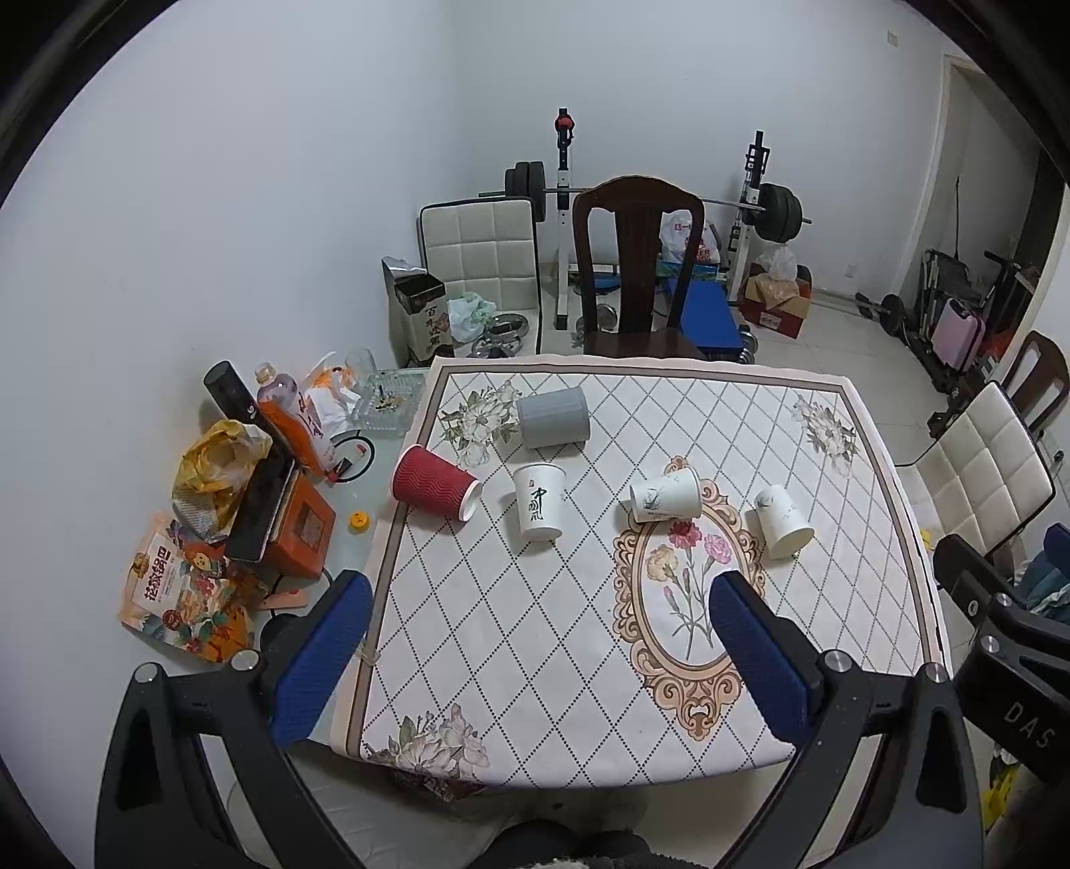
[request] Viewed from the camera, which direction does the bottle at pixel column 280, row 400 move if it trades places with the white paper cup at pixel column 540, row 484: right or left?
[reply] Right
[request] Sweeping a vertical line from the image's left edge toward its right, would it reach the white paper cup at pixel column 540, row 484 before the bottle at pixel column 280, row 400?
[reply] No
